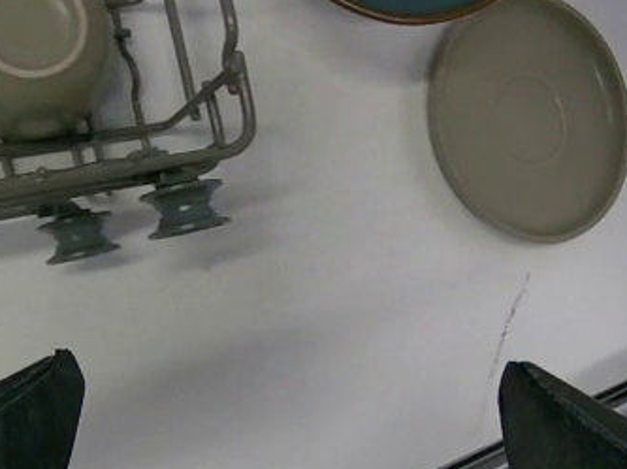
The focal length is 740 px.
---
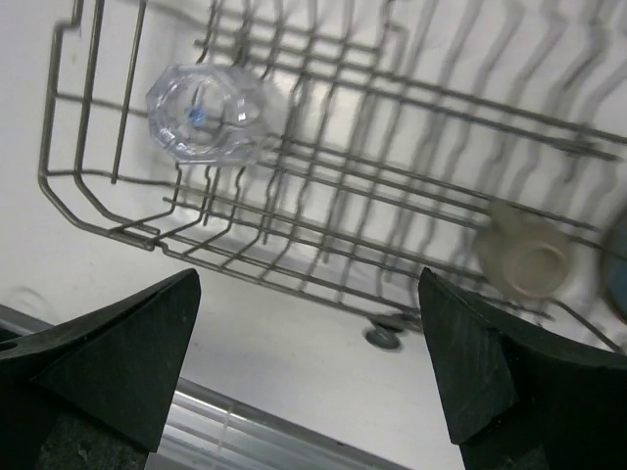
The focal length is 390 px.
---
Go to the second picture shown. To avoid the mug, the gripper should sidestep left.
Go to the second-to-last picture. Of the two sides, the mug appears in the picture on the left.
